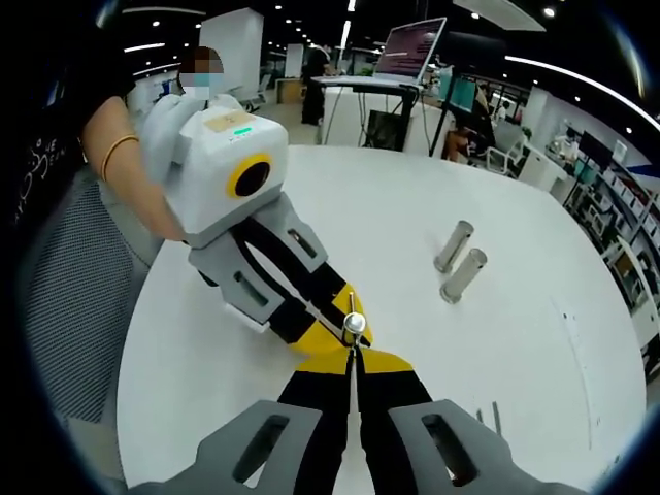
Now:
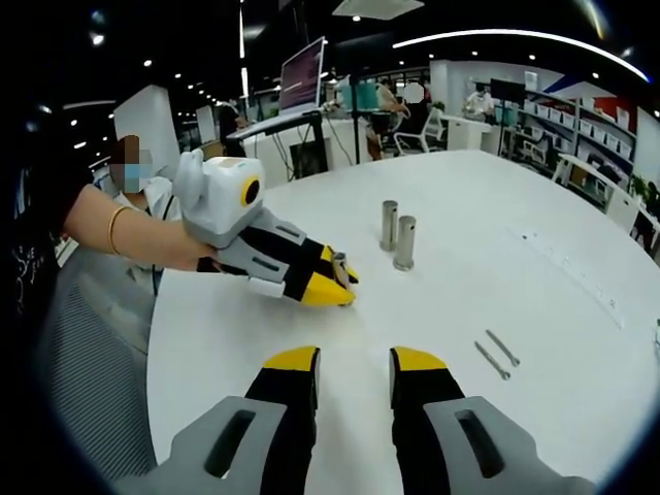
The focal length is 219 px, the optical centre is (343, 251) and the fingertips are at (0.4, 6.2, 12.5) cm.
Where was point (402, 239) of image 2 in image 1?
[463, 271]
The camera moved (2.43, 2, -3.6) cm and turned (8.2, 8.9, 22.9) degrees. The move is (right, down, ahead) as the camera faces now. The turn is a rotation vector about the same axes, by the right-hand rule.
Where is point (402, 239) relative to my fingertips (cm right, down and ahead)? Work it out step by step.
Same point in image 1: (463, 271)
Lens distortion: too large to triangulate
Depth by eye ≈ 23.3 cm
Right of the camera = (x − centre x) × depth / focal length = (402 − 343) × 23.3 / 219 = 6.3 cm
Down from the camera = (y − centre y) × depth / focal length = (239 − 251) × 23.3 / 219 = -1.3 cm
From the fingertips = (right, down, depth) − fingertips = (6.3, -1.3, 23.3) − (0.4, 6.2, 12.5) = (5.9, -7.5, 10.8) cm
Would the fingertips close on that exact spot? no
